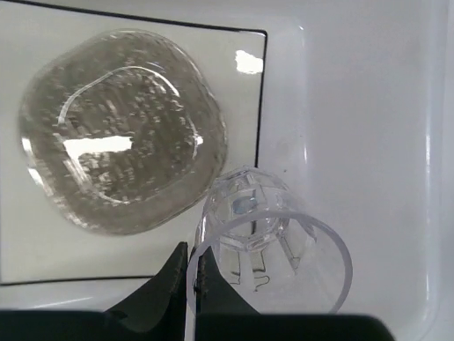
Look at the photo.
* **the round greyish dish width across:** 6.1 inches
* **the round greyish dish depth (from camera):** 10.8 inches
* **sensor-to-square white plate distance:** 10.9 inches
